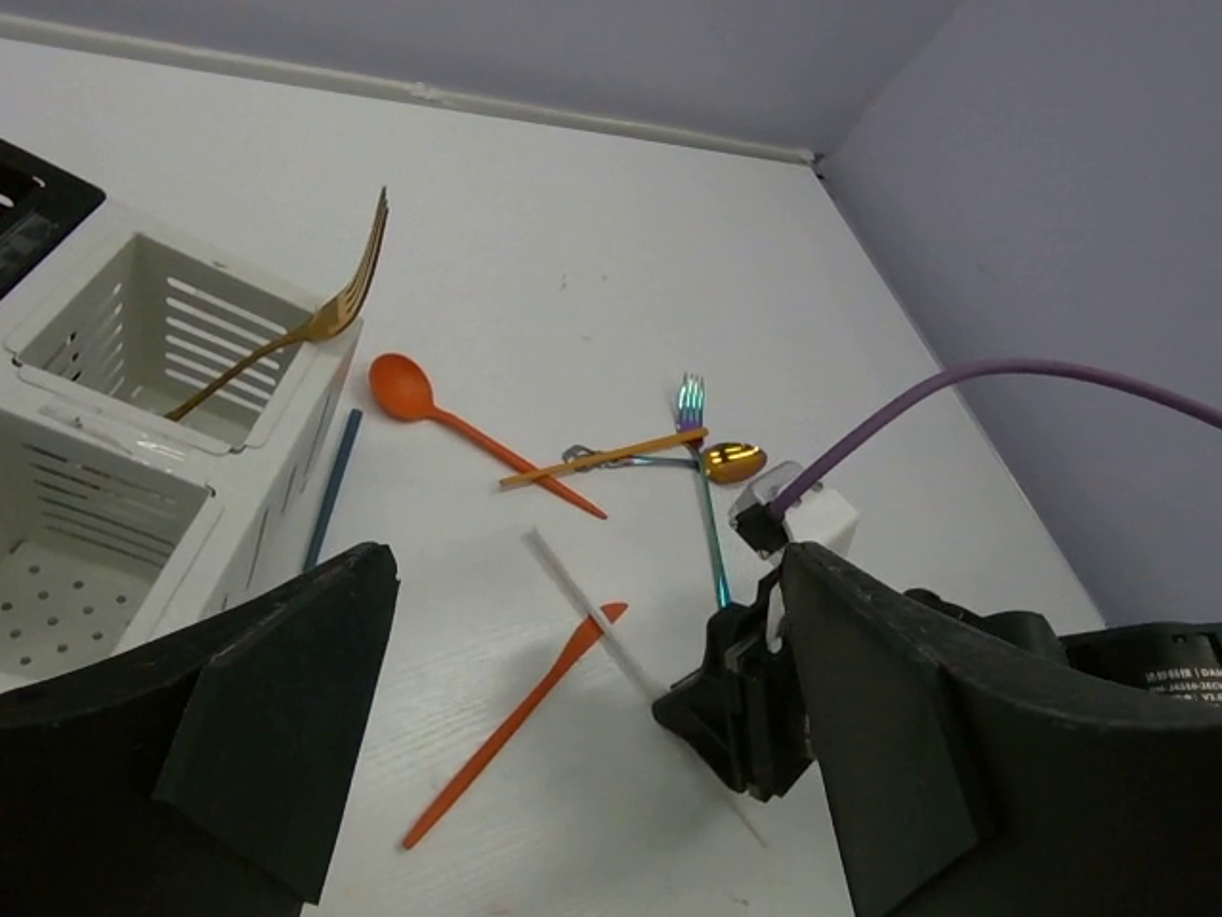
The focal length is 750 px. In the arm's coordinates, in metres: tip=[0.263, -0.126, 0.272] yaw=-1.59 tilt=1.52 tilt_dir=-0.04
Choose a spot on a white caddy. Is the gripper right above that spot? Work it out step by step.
White caddy: at (96, 497)
Spot straight below the gripper: (343, 805)
Gap right in the image: about -0.123 m
Gap up in the image: about 0.079 m
Image right, in the arm's axes = (cos(yaw), sin(yaw)) = (cos(-1.59), sin(-1.59)) = (-0.019, -1.000)
Image up, in the arm's axes = (-sin(yaw), cos(yaw)) = (1.000, -0.019)
Move = gap right * image right + gap up * image up = -0.123 * (-0.019, -1.000) + 0.079 * (1.000, -0.019) = (0.081, 0.121) m
Target = tip + move = (0.263, -0.126) + (0.081, 0.121) = (0.344, -0.005) m
Length of the move = sqrt(0.081^2 + 0.121^2) = 0.146 m
Lined up (within 0.02 m)? 0.146 >= 0.02, so no
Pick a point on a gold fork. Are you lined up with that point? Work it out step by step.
Gold fork: at (344, 297)
Spot straight below the gripper: (343, 805)
Gap right in the image: about -0.060 m
Gap up in the image: about 0.155 m
Image right, in the arm's axes = (cos(yaw), sin(yaw)) = (cos(-1.59), sin(-1.59)) = (-0.019, -1.000)
Image up, in the arm's axes = (-sin(yaw), cos(yaw)) = (1.000, -0.019)
Move = gap right * image right + gap up * image up = -0.060 * (-0.019, -1.000) + 0.155 * (1.000, -0.019) = (0.156, 0.057) m
Target = tip + move = (0.263, -0.126) + (0.156, 0.057) = (0.419, -0.069) m
Length of the move = sqrt(0.156^2 + 0.057^2) = 0.166 m
Lined up (within 0.02 m)? 0.166 >= 0.02, so no
